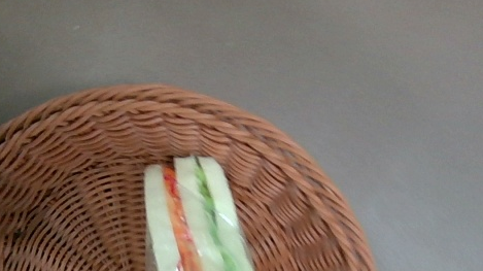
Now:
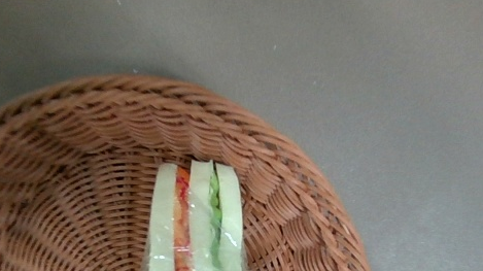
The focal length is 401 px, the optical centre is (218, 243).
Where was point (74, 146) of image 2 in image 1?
[58, 167]
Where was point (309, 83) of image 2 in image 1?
[266, 71]
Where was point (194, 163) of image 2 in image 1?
[176, 159]
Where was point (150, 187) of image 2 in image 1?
[139, 192]
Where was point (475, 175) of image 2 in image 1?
[431, 126]
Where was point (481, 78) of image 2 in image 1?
[416, 40]
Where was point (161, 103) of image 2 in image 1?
[137, 107]
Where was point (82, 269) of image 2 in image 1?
out of view
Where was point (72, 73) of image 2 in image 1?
[43, 101]
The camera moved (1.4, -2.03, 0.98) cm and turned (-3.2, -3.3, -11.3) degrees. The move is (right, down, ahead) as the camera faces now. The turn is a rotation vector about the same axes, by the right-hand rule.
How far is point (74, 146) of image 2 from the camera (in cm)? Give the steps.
In image 1: (58, 167)
Lens distortion: small
Corrected for the turn = (58, 167) rotated by (3.2, 3.3, 11.3) degrees = (102, 118)
Shift in x = 102 - 74 = 28 px
Pixels from centre = 102 - 218 = -116 px
Depth = (focal length * move right - pixels from centre * move ahead) / shift = (401 * 1.4 - (-116) * 0.98) / 28 = (561.4 - (-113.68)) / 28 = 675.08 / 28 = 24.1 cm
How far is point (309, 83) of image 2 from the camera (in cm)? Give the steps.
In image 1: (266, 71)
Lens distortion: small
Corrected for the turn = (266, 71) rotated by (3.2, 3.3, 11.3) degrees = (327, 58)
Shift in y = 58 - 83 = -25 px
Pixels from centre = 58 - 243 = -185 px
Depth = (focal length * move down - pixels from centre * move ahead) / shift = (401 * (-2.03) - (-185) * 0.98) / (-25) = (-814.03 - (-181.3)) / (-25) = -632.73 / (-25) = 25.3 cm
